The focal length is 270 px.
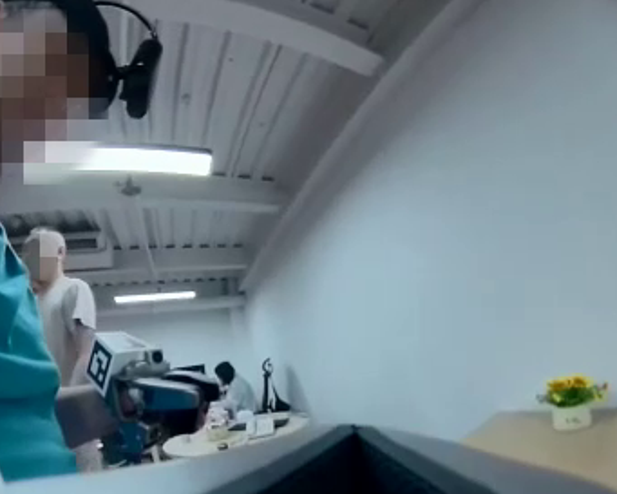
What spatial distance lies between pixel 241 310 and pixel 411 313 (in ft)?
12.495

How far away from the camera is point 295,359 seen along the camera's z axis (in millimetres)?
2649

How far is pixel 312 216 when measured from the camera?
2.355 metres

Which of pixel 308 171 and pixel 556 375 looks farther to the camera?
pixel 308 171

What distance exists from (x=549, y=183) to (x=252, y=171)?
2354mm

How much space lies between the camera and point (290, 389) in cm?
282.9

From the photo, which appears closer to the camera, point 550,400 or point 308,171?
point 550,400

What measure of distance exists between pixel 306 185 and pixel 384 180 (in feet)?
2.752

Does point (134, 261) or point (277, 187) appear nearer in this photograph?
point (277, 187)

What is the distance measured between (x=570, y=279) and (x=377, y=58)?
146.2 cm

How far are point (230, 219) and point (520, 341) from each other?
3204 millimetres

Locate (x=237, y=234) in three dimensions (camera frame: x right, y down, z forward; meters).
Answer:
(-0.965, -0.184, 3.807)

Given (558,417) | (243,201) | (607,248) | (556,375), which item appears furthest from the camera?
(243,201)

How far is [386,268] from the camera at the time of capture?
4.968ft

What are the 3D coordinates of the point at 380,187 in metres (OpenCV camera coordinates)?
(0.414, -0.359, 1.580)

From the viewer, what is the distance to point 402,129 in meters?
1.428

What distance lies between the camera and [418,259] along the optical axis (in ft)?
4.251

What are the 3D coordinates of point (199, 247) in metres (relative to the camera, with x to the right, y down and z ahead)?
(-1.565, -0.029, 3.948)

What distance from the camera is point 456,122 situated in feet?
3.647

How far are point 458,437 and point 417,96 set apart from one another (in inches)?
68.67

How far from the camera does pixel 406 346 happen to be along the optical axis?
1.332 m

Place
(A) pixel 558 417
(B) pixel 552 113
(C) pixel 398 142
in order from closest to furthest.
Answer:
(A) pixel 558 417
(B) pixel 552 113
(C) pixel 398 142

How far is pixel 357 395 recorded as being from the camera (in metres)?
1.707
